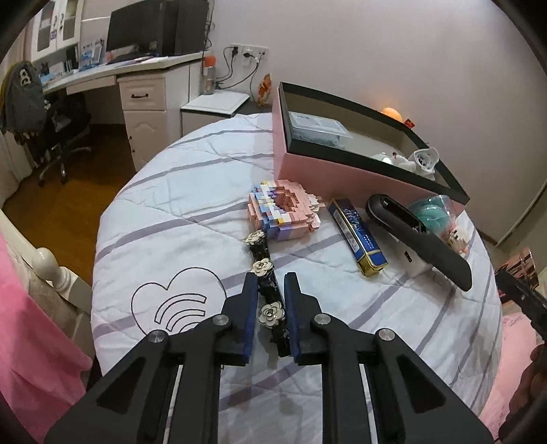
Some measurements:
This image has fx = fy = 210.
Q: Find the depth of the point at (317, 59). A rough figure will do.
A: Approx. 96 cm.
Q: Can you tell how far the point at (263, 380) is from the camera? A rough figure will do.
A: Approx. 10 cm.
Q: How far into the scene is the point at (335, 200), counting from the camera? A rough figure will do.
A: Approx. 19 cm.
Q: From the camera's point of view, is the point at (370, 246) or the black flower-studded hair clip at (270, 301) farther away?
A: The point at (370, 246).
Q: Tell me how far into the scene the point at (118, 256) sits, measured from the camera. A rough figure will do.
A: Approx. 13 cm.
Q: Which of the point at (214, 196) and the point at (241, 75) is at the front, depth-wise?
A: The point at (214, 196).
